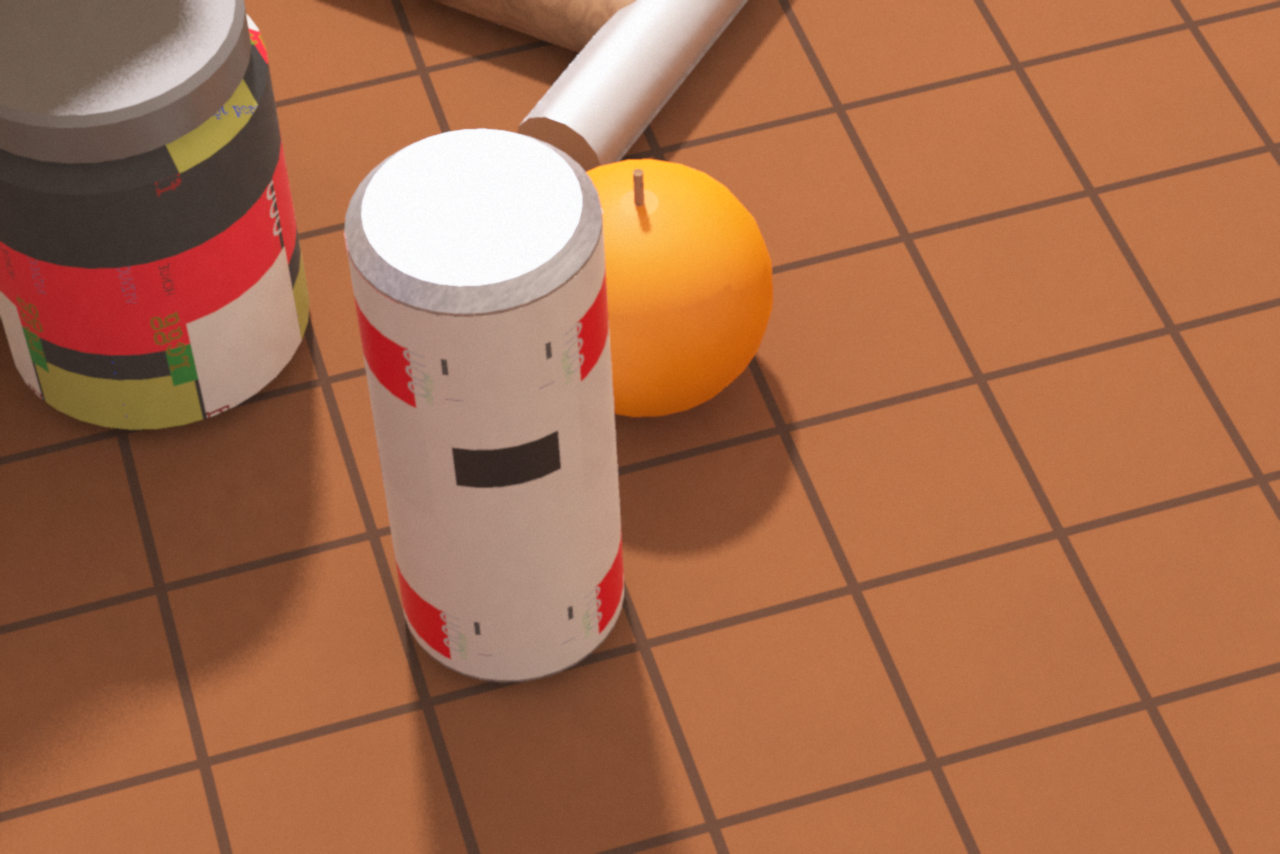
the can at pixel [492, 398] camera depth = 59.0 cm
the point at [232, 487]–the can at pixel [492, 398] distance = 14.3 cm
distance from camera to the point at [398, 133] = 79.4 cm
